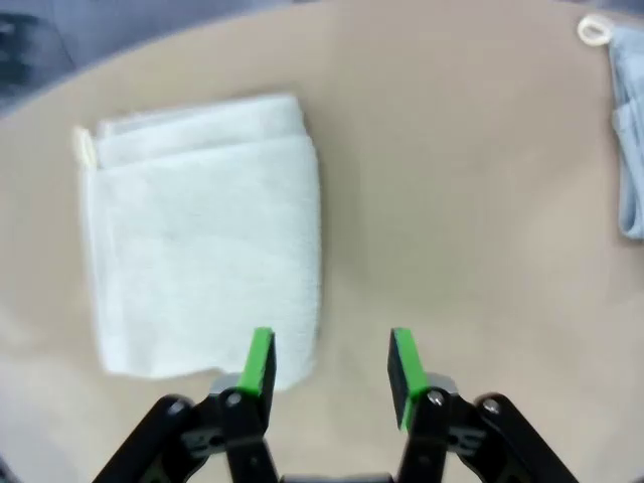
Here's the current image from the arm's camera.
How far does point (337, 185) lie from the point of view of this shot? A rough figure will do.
9 inches

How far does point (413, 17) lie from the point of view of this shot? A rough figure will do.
8 inches

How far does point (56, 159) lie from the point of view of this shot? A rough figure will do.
10 inches

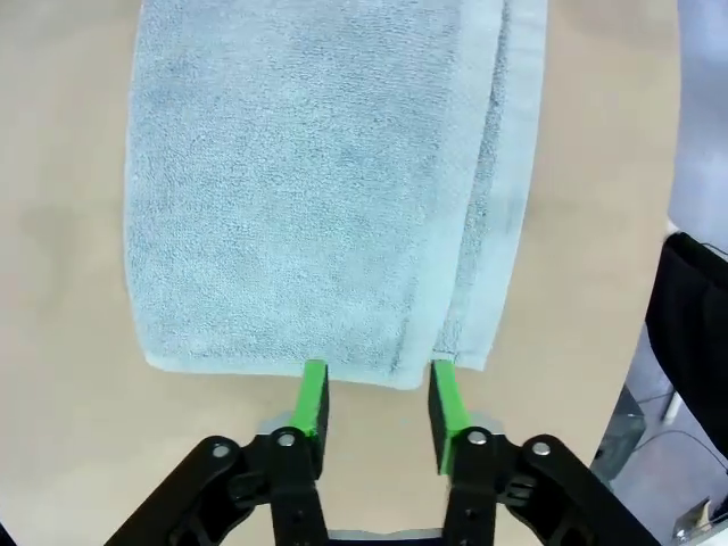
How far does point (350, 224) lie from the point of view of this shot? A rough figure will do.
7 inches

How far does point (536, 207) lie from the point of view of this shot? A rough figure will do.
7 inches

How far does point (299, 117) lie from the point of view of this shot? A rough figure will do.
7 inches

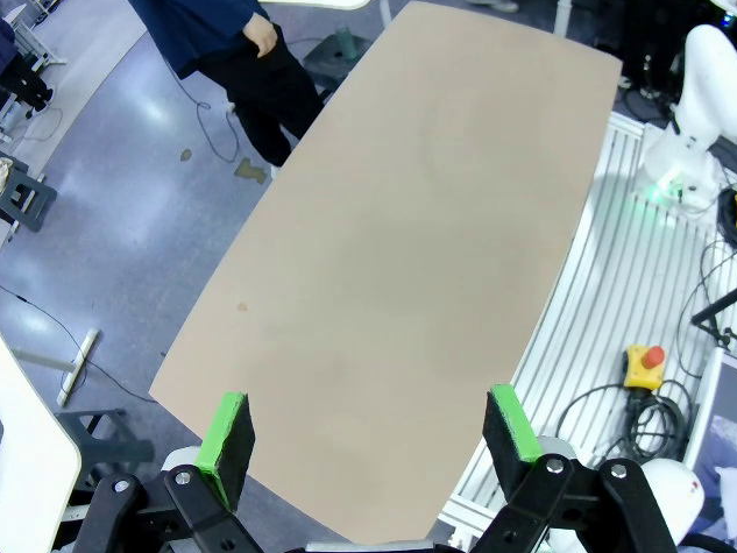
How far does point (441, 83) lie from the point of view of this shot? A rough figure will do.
35 inches

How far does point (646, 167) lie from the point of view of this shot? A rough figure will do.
33 inches

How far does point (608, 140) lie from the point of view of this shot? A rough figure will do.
36 inches

